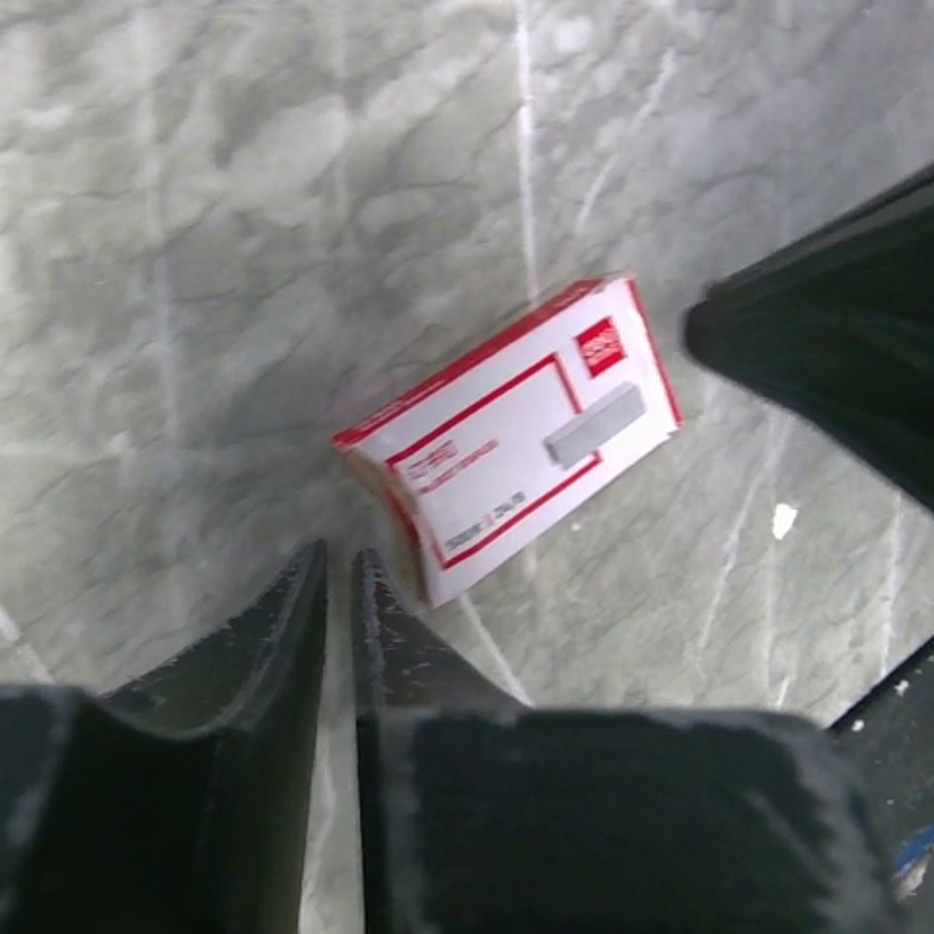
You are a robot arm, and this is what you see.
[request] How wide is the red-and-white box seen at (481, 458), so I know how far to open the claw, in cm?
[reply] The red-and-white box seen at (481, 458): about 4.0 centimetres.
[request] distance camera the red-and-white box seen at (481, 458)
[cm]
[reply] Looks like 15.1 centimetres.
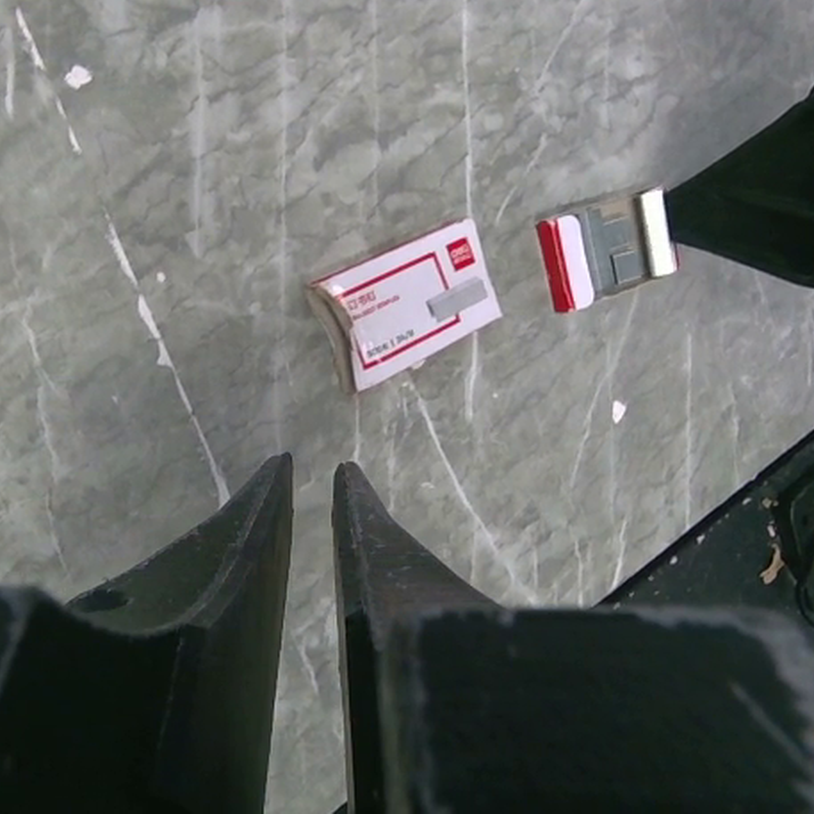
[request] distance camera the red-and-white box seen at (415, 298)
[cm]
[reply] Looks like 24.0 centimetres.
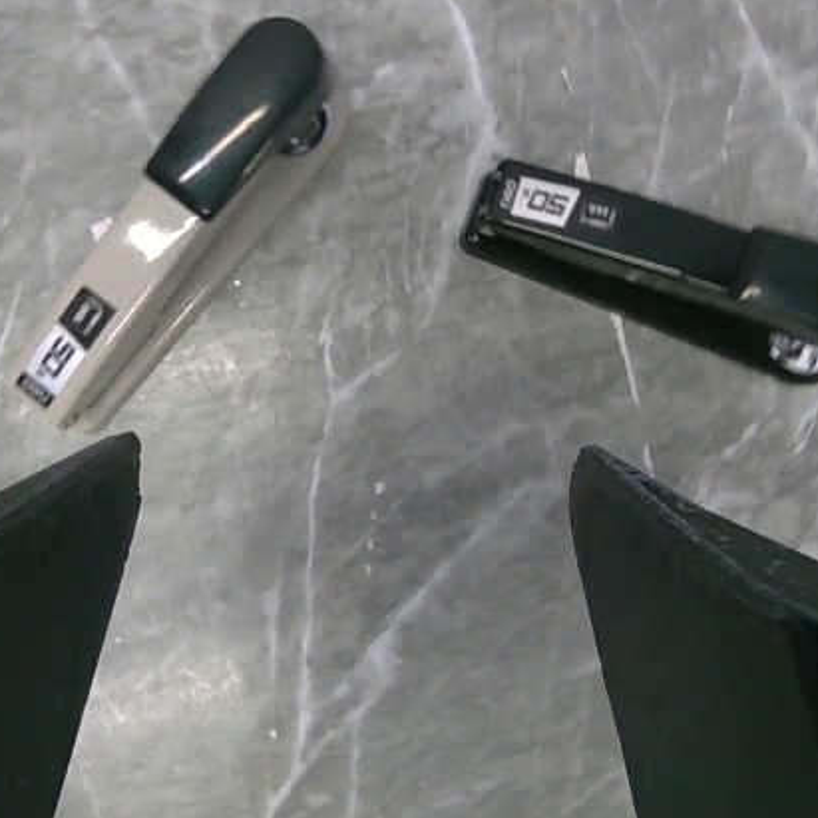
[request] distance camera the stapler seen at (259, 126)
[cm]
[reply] Looks like 22.6 centimetres.
